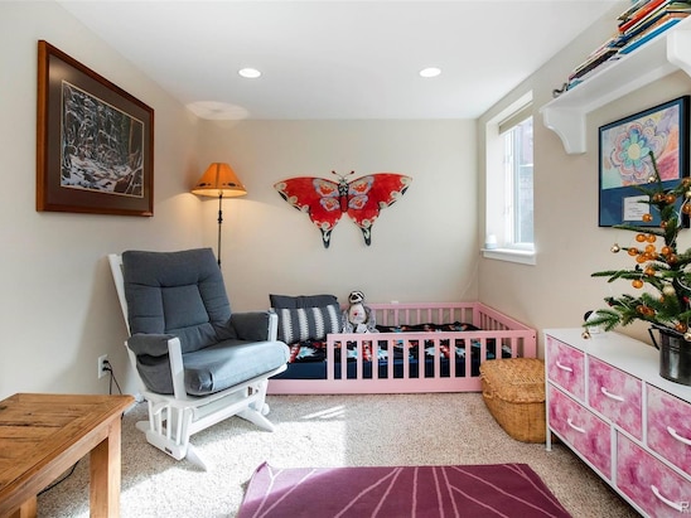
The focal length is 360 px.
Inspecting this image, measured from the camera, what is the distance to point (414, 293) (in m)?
3.56

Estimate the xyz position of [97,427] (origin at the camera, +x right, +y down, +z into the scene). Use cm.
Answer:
(-83, 57, 125)

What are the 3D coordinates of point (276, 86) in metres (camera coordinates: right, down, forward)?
(-0.51, -1.29, 2.73)

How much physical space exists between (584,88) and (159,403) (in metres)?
2.67

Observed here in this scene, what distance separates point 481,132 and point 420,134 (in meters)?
0.57

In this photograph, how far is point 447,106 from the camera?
3138 millimetres

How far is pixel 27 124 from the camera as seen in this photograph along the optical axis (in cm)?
170

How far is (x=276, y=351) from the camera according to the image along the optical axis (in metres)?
2.19

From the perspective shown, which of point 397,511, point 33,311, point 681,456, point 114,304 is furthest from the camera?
point 114,304

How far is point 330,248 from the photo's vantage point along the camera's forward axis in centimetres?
355

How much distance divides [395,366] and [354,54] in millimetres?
2118

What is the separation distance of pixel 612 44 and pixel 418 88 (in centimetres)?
146

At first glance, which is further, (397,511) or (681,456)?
(397,511)

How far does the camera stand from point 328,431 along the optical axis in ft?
6.98

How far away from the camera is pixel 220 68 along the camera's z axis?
8.05ft

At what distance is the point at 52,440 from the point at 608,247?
94.6 inches

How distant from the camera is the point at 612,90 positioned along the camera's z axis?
1.69 metres

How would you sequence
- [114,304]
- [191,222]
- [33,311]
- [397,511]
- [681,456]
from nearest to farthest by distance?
1. [681,456]
2. [397,511]
3. [33,311]
4. [114,304]
5. [191,222]

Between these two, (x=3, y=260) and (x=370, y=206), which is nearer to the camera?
(x=3, y=260)

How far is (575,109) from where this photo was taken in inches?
76.2

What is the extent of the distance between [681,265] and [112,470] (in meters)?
2.12

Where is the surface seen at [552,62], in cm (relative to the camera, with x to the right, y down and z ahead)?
(132, -125, 226)

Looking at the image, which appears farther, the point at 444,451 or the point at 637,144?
the point at 444,451
